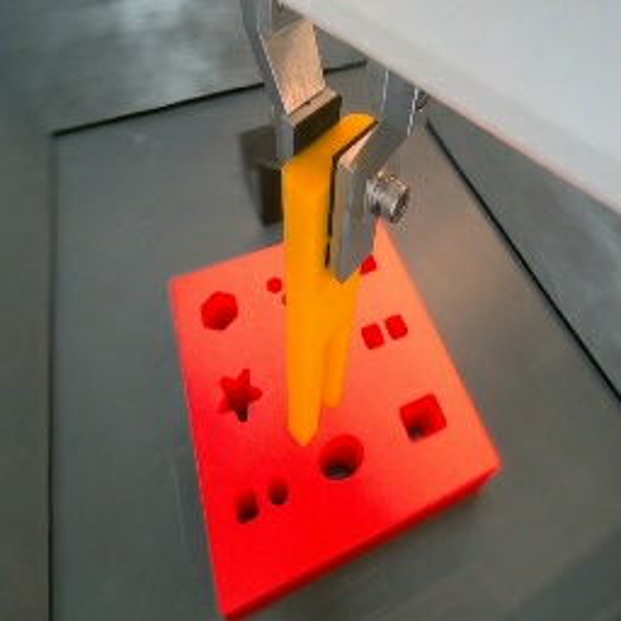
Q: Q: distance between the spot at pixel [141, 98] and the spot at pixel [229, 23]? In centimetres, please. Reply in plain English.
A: The Euclidean distance from the spot at pixel [141, 98] to the spot at pixel [229, 23] measures 16.2 cm.
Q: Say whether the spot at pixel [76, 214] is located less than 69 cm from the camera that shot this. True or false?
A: True
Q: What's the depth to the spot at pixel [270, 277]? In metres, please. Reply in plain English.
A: Looking through the camera, the spot at pixel [270, 277] is about 0.380 m away.
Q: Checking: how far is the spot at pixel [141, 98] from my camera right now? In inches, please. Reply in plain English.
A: From where the picture was taken, the spot at pixel [141, 98] is about 22.7 in away.
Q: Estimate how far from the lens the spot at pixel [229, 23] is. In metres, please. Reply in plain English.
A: The spot at pixel [229, 23] sits 0.589 m from the camera.
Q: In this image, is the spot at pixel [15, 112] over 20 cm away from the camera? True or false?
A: True
